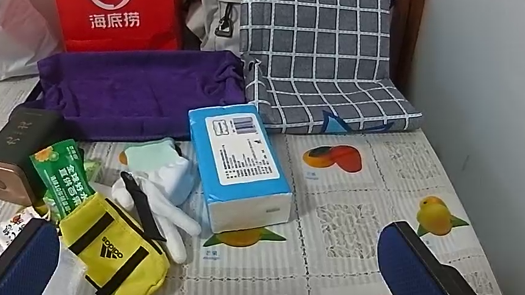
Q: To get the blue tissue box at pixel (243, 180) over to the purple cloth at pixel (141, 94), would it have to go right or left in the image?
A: Left.
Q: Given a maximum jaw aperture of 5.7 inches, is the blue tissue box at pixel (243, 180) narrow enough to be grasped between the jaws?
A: Yep.
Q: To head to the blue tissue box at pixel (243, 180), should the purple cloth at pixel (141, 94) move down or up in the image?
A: Down.
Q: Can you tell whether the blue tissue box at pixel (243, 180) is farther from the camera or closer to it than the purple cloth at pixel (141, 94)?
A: Closer.
